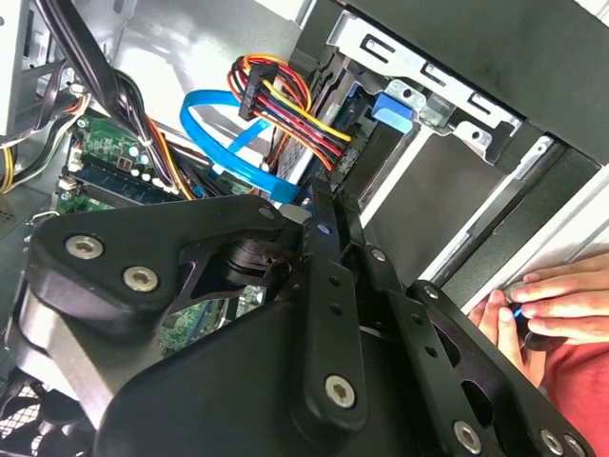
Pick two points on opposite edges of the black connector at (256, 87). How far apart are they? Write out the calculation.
Real size ≈ 2.5 cm
Edges: (243, 118), (267, 64)
Size in pixels = √((267 - 243)² + (118 - 64)²) = 59 px
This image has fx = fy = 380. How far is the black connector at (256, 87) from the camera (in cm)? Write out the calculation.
Distance = focal length × real size / size in pixels = 380 × 2.5 / 59 = 16.1 cm
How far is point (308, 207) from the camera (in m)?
0.14
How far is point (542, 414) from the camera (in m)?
0.08
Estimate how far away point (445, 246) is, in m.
0.18
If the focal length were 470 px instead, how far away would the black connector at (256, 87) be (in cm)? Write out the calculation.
Distance = focal length × real size / size in pixels = 470 × 2.5 / 59 = 19.9 cm
